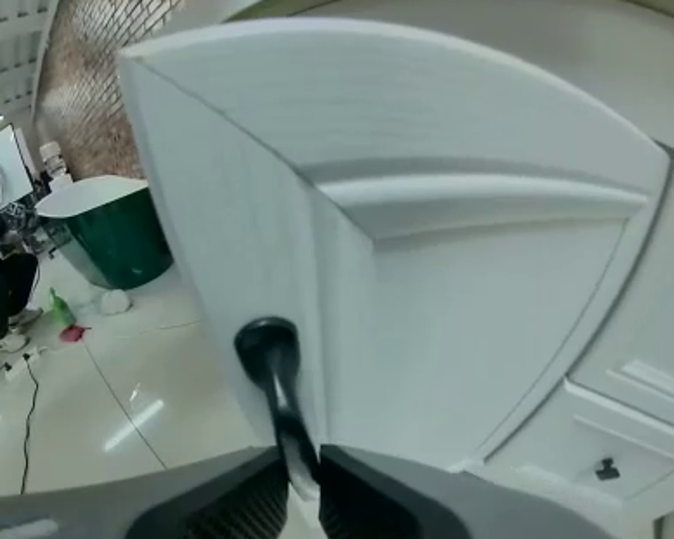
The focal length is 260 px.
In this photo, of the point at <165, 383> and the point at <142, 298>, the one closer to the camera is the point at <165, 383>.
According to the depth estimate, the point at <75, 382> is 655 millimeters from the camera.
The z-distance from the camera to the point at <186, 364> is 762 millimeters.
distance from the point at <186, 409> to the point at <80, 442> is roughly 388 millimeters
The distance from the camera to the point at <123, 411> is 582 millimeters.
